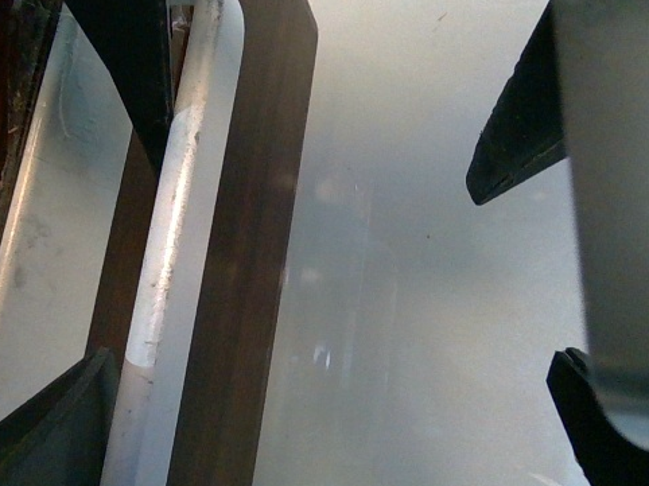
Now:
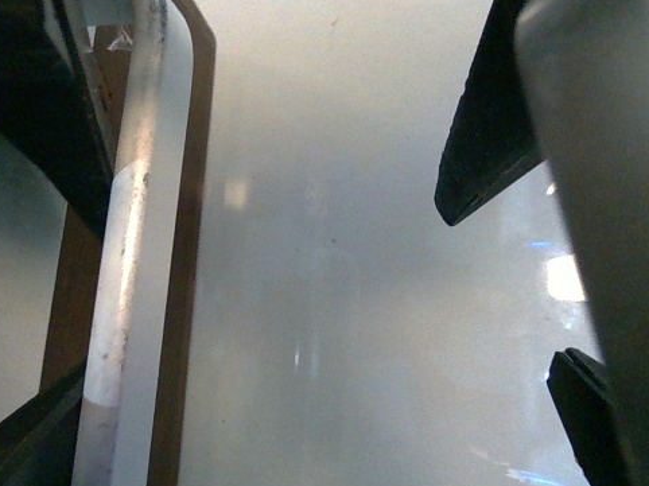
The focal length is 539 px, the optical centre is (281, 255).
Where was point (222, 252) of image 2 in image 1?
[311, 242]
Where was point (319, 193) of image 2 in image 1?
[415, 190]
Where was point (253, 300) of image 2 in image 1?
[340, 293]
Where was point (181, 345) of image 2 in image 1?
[266, 331]
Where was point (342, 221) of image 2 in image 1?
[437, 220]
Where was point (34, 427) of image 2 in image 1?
on the gripper
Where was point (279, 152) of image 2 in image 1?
[375, 146]
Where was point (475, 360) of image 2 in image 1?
hidden
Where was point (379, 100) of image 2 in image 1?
[483, 99]
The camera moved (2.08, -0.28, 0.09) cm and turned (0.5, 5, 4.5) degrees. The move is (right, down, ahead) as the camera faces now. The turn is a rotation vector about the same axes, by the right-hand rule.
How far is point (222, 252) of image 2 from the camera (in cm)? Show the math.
Match in image 1: (311, 242)
Lens distortion: small
Without the rotation = (311, 242) rotated by (-0.5, -5, -4.5) degrees = (263, 246)
Parallax in x = 263 - 222 = 41 px
Pixels from centre = 263 - 281 = -18 px
Depth = (focal length * move right - pixels from centre * move ahead) / parallax = (539 * 2.08 - (-18) * 0.09) / 41 = (1121.12 - (-1.62)) / 41 = 1122.74 / 41 = 27.4 cm
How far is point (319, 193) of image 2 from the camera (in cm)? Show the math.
Match in image 1: (415, 190)
Lens distortion: small
Without the rotation = (415, 190) rotated by (-0.5, -5, -4.5) degrees = (361, 188)
Parallax in x = 361 - 319 = 42 px
Pixels from centre = 361 - 281 = 80 px
Depth = (focal length * move right - pixels from centre * move ahead) / parallax = (539 * 2.08 - 80 * 0.09) / 42 = (1121.12 - 7.2) / 42 = 1113.92 / 42 = 26.5 cm
